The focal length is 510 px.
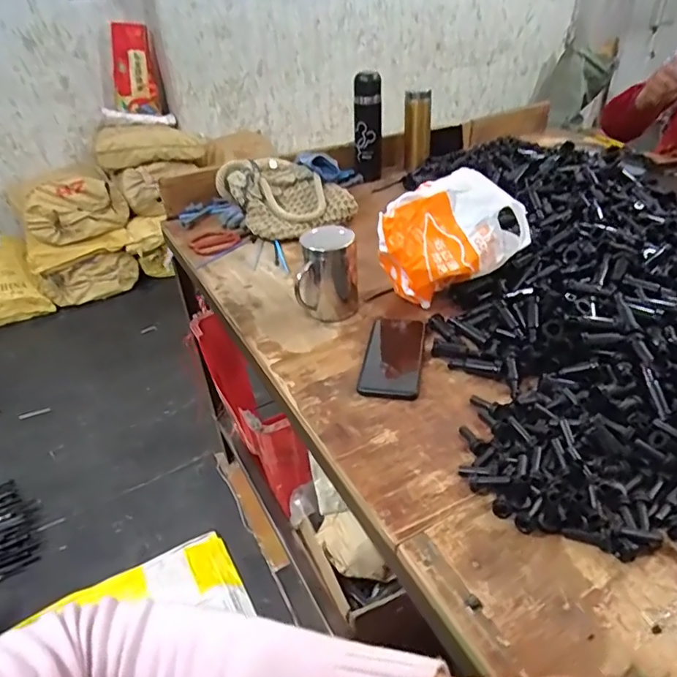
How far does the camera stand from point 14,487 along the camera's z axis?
141.7cm

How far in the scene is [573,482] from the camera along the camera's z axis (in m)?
0.478

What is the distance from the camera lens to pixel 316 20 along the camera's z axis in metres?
2.406

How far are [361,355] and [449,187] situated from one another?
0.886ft

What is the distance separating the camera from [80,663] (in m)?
0.300

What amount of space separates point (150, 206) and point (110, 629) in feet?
6.820

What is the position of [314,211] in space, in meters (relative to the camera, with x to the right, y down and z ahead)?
(-0.048, -0.256, 1.028)

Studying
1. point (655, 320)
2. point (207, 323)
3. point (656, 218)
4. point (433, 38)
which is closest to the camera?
point (655, 320)

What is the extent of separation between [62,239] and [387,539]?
2067 mm

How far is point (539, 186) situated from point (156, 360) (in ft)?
4.633

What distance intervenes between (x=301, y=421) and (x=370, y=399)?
0.087 meters

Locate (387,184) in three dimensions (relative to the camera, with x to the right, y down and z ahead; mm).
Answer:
(113, -352, 1164)

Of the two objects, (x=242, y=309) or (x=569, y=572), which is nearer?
(x=569, y=572)

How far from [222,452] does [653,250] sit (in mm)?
1167

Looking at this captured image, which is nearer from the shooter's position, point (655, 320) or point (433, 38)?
point (655, 320)

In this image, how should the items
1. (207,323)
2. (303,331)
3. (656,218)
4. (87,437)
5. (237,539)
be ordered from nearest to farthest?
(303,331)
(656,218)
(207,323)
(237,539)
(87,437)

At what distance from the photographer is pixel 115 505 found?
1387 mm

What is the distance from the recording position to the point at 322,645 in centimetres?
29.5

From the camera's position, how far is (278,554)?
1.241 m

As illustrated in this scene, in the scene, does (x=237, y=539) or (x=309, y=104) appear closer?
(x=237, y=539)

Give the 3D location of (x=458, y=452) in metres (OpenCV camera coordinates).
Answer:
(0.127, 0.121, 0.540)

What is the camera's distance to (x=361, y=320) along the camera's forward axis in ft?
2.466

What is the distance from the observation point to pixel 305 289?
2.401 feet
